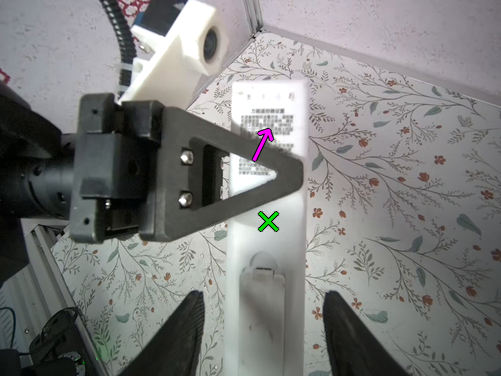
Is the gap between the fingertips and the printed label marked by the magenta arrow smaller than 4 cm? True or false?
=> false
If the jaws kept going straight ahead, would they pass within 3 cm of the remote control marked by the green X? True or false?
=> true
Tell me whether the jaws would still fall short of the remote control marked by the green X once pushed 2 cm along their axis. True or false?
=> true
